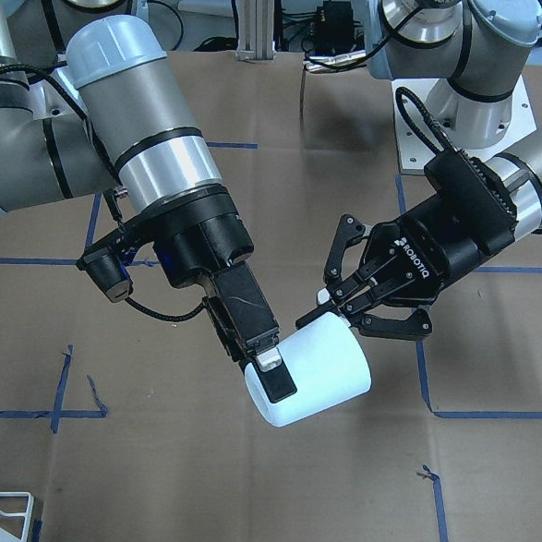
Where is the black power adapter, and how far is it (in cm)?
(338, 30), 221.8 cm
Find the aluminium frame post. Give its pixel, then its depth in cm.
(256, 0), 109.3 cm
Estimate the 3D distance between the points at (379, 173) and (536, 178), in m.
0.56
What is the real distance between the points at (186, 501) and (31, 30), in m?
0.70
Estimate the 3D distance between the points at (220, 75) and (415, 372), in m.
0.66
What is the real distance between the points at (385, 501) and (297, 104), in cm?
70.6
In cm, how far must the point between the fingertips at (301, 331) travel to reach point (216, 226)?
11.6
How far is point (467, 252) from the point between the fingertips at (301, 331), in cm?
15.4
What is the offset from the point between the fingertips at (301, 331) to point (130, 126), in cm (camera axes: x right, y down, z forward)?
-13.2, -15.8, -5.1
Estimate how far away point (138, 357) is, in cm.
89.1
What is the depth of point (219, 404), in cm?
85.8
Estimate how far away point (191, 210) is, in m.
0.49
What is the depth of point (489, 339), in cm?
93.3
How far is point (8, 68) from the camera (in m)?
0.58
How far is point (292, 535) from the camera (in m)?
0.77
